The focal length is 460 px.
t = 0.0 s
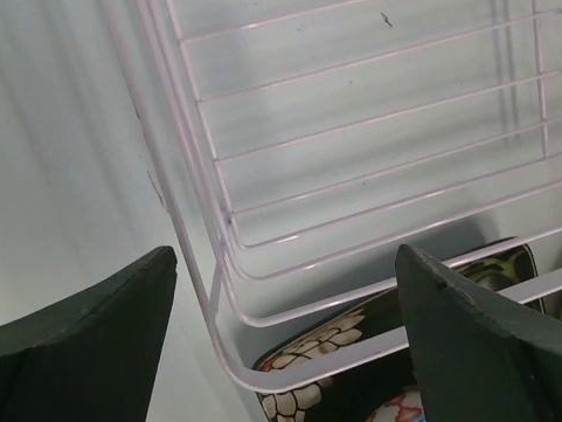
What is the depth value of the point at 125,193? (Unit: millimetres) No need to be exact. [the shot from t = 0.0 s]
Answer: 249
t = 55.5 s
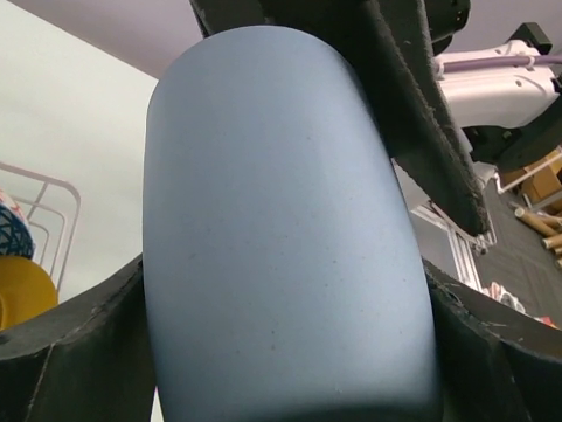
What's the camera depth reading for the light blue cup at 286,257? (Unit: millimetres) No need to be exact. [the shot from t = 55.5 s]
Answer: 91
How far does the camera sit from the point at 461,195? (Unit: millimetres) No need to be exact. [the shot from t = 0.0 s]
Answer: 294
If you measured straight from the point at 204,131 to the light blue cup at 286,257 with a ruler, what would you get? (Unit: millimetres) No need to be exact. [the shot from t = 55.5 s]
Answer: 42
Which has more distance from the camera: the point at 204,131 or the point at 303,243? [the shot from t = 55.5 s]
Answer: point at 204,131
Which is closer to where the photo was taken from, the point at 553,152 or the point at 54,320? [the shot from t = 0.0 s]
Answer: point at 54,320
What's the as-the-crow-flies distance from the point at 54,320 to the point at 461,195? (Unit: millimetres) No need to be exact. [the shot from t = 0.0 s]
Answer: 263
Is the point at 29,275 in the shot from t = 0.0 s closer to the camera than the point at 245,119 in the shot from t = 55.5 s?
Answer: Nope.
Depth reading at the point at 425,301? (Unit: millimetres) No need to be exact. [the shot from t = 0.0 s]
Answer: 118
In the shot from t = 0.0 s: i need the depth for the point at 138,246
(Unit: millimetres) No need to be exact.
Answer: 258
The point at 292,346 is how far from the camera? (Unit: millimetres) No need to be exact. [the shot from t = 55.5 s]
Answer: 84
